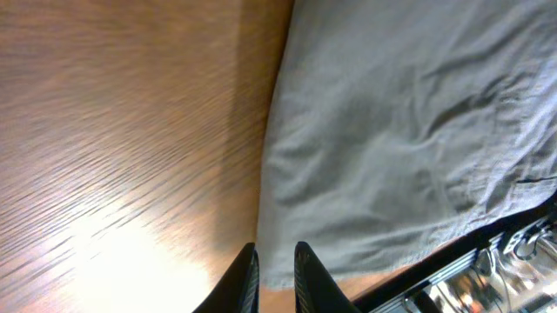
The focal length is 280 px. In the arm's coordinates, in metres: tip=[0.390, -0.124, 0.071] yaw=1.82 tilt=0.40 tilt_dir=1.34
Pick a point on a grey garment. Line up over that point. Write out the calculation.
Grey garment: at (411, 153)
Going straight down, the gripper lands at: (226, 136)
Gap right in the image ≈ 0.120 m
Gap up in the image ≈ -0.028 m
Image right, in the arm's axes = (cos(yaw), sin(yaw)) = (cos(1.82), sin(1.82)) = (-0.247, 0.969)
Image up, in the arm's axes = (-sin(yaw), cos(yaw)) = (-0.969, -0.247)
Move = gap right × image right + gap up × image up = 0.120 × (-0.247, 0.969) + (-0.028) × (-0.969, -0.247) = (-0.003, 0.123) m
Goal = tip + move = (0.390, -0.124) + (-0.003, 0.123) = (0.387, -0.001) m
Distance to move = √((-0.003)² + 0.123²) = 0.123 m
Lined up before the move (within 0.02 m)? 0.123 ≥ 0.02, so no
